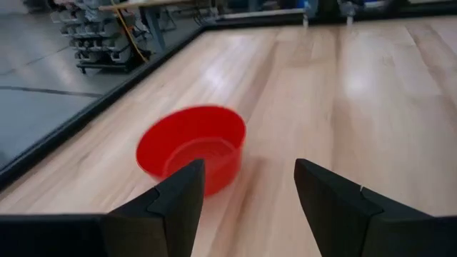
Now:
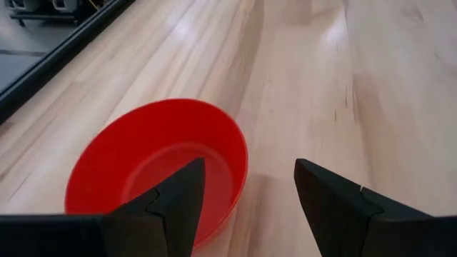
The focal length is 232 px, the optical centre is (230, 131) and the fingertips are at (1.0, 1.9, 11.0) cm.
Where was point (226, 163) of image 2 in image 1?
[235, 149]
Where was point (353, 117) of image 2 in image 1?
[329, 126]
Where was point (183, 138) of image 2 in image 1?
[207, 133]
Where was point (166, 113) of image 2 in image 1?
[198, 114]
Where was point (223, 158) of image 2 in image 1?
[233, 146]
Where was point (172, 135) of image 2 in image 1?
[200, 130]
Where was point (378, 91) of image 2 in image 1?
[350, 110]
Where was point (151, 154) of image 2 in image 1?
[184, 143]
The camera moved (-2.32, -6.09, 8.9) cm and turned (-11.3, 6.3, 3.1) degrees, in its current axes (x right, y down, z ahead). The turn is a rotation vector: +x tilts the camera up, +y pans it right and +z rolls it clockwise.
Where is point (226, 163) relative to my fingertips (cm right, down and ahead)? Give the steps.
Same point in image 1: (235, 149)
Lens distortion: small
Without the rotation = (235, 149) rotated by (11.3, -6.3, -3.1) degrees = (209, 103)
Shift in y = 103 - 163 = -60 px
Pixels from centre = 103 - 131 = -28 px
Depth = (focal length × move down - pixels from centre × move ahead) / shift = (232 × (-6.09) - (-28) × 8.9) / (-60) = (-1412.88 - (-249.2)) / (-60) = -1163.68 / (-60) = 19.4 cm
Right of the camera = (x - centre x) × depth / focal length = (226 - 230) × 19.4 / 232 = -0.3 cm
Down from the camera = (y - centre y) × depth / focal length = (163 - 131) × 19.4 / 232 = 2.7 cm
From the fingertips = (right, down, depth) - fingertips = (-0.3, 2.7, 19.4) - (1.0, 1.9, 11.0) = (-1.3, 0.8, 8.4) cm
Is that point where the fingertips would close? no
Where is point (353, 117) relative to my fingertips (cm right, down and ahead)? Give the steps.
Same point in image 1: (329, 126)
Lens distortion: small
Without the rotation = (329, 126) rotated by (11.3, -6.3, -3.1) degrees = (301, 76)
Shift in x = 301 - 353 = -52 px
Pixels from centre = 301 - 230 = 71 px
Depth = (focal length × move right - pixels from centre × move ahead) / shift = (232 × (-2.32) - 71 × 8.9) / (-52) = (-538.24 - 631.9) / (-52) = -1170.14 / (-52) = 22.5 cm
Right of the camera = (x - centre x) × depth / focal length = (353 - 230) × 22.5 / 232 = 11.9 cm
Down from the camera = (y - centre y) × depth / focal length = (117 - 131) × 22.5 / 232 = -1.4 cm
From the fingertips = (right, down, depth) - fingertips = (11.9, -1.4, 22.5) - (1.0, 1.9, 11.0) = (10.9, -3.3, 11.5) cm
Is that point where the fingertips would close? no
